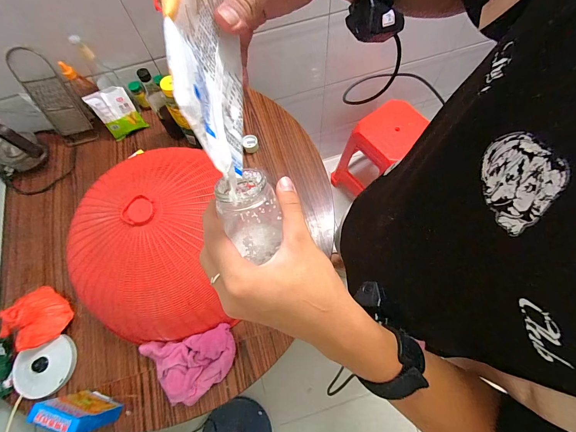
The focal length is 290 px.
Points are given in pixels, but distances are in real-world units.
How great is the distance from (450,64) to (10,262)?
200.1cm

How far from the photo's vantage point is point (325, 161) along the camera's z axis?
1996mm

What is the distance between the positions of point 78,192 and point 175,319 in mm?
615

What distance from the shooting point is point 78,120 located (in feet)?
3.407

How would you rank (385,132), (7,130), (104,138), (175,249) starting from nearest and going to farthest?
(175,249)
(7,130)
(104,138)
(385,132)

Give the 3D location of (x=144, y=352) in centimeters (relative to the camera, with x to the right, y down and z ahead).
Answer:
(-35.4, 33.8, 72.2)

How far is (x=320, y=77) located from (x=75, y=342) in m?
1.334

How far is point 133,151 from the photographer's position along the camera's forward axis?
1.082 meters

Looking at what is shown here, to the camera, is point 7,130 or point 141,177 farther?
point 7,130

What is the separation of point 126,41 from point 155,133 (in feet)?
0.990

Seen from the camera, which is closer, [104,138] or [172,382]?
[172,382]

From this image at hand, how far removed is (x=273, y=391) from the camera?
1.429m

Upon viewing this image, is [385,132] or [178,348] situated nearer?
[178,348]

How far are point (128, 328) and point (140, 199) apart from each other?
0.987 feet

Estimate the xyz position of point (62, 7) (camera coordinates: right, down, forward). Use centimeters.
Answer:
(-61.9, -57.2, 81.5)

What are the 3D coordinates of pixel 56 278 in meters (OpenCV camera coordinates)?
(-0.691, 0.187, 0.875)

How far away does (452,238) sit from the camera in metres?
0.469

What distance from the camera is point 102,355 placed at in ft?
2.564

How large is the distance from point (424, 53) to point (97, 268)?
1.643 meters

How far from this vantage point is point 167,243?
0.656 meters

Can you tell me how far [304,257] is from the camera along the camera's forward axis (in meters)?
0.240

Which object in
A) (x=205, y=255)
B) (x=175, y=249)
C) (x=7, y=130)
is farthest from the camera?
(x=7, y=130)

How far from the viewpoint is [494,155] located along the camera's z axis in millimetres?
234
